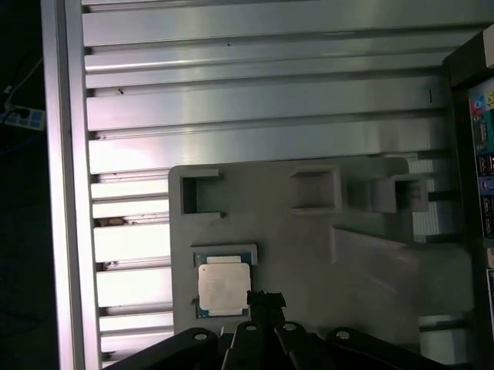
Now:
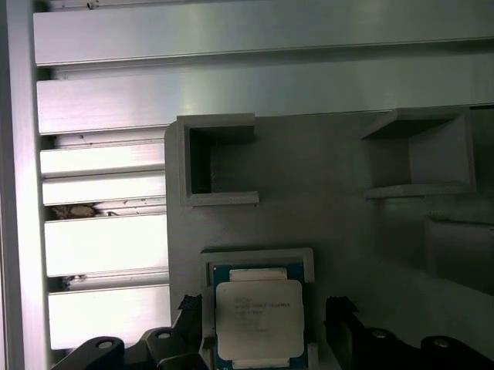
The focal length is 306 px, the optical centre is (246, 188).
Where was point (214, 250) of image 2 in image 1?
[197, 245]
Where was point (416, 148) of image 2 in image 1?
[321, 183]
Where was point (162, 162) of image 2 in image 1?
[166, 191]
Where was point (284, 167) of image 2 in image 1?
[241, 194]
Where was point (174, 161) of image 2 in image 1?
[173, 193]
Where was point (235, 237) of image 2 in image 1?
[211, 238]
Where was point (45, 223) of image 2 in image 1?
[94, 229]
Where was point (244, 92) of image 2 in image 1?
[217, 147]
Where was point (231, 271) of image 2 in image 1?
[207, 258]
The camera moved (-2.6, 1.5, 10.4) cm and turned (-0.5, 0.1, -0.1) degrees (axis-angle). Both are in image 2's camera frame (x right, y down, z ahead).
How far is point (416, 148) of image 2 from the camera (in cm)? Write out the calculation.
Match in image 1: (321, 183)
Lens distortion: small
Without the rotation = (321, 183) rotated by (0.5, -0.1, 0.1) degrees = (320, 180)
Parallax in x = 320 - 416 = -96 px
Pixels from centre = 320 - 246 = 74 px
Depth = (focal length * move right - pixels from centre * move ahead) / parallax = (306 * (-2.6) - 74 * 10.4) / (-96) = (-795.6 - 769.6) / (-96) = -1565.2 / (-96) = 16.3 cm
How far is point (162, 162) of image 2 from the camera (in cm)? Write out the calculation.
Match in image 1: (166, 191)
Lens distortion: small
Without the rotation = (166, 191) rotated by (0.5, -0.1, 0.1) degrees = (165, 188)
Parallax in y = 188 - 162 = 26 px
Pixels from centre = 188 - 188 = 0 px
Depth = (focal length * move down - pixels from centre * move ahead) / parallax = (306 * 1.5 - 0 * 10.4) / 26 = (459 - 0) / 26 = 459 / 26 = 17.7 cm
